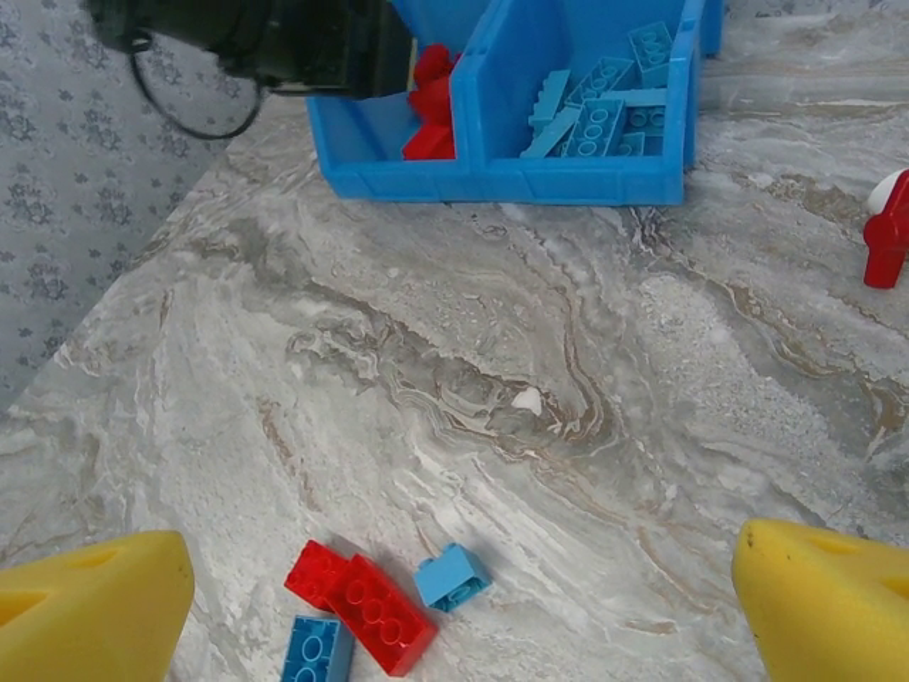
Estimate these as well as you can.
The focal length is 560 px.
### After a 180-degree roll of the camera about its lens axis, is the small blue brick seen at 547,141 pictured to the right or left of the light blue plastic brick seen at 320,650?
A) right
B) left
B) left

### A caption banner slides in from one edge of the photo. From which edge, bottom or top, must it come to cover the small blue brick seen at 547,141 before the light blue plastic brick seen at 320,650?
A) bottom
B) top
B) top

